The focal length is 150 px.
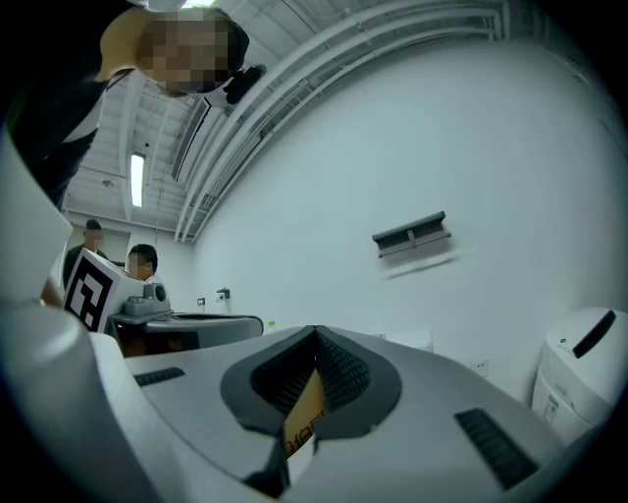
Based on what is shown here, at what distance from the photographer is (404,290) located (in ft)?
1.784

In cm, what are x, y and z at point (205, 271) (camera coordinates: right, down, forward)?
(-185.9, 32.3, 215.4)

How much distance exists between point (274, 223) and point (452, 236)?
109.4 centimetres

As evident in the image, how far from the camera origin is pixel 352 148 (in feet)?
2.554

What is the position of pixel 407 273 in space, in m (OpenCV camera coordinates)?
(0.372, 0.086, 0.546)

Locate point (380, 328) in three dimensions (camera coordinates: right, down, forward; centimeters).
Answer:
(27.8, 33.0, 57.4)

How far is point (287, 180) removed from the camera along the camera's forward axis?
110.6 cm

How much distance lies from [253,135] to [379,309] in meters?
1.985

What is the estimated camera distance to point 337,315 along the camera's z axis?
2.317 feet

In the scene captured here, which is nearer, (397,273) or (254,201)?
(397,273)

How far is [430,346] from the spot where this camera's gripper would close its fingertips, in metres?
0.387

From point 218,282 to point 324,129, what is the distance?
6.728 feet

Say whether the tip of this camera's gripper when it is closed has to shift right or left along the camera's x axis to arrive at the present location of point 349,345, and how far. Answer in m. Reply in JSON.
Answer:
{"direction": "right", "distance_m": 0.025}

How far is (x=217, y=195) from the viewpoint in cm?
207.2

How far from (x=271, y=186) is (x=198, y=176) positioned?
4.136ft

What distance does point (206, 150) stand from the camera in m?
1.331

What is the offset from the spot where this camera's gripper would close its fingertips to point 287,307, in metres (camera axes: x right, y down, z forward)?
(-0.182, 0.302, 0.817)

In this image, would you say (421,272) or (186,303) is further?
(186,303)

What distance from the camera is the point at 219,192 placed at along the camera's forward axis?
2013mm

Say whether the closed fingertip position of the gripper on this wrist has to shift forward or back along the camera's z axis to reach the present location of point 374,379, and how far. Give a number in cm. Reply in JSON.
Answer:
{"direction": "back", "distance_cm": 6.3}

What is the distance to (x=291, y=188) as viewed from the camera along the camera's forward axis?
1.053 meters

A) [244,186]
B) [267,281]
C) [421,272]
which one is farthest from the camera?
[244,186]

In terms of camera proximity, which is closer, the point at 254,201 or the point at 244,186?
the point at 254,201

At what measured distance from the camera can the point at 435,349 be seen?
42.6 cm

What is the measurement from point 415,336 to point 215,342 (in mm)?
481

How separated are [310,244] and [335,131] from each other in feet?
2.738

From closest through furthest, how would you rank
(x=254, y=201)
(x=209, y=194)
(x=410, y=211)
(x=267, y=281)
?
(x=410, y=211) → (x=267, y=281) → (x=254, y=201) → (x=209, y=194)
